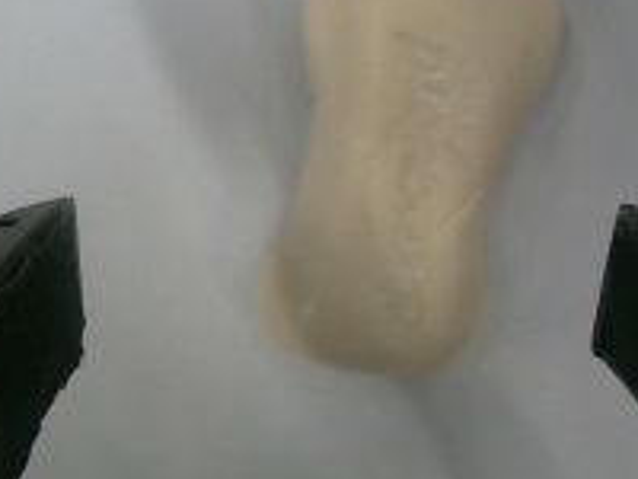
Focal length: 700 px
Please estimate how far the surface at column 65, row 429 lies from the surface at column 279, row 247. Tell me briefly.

roughly 8.3 cm

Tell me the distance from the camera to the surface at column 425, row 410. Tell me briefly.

It's roughly 19.2 cm from the lens.

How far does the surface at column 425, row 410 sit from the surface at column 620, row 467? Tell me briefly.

Straight line: 6.0 cm.

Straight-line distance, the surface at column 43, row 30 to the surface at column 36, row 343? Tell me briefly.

Looks like 9.5 cm.

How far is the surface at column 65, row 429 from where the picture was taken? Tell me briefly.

Around 18.4 cm.

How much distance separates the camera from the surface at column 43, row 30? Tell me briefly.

Close to 15.0 cm.

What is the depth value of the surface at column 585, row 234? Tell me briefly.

Roughly 17.9 cm.

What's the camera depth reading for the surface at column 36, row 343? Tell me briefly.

The surface at column 36, row 343 sits about 8.2 cm away.

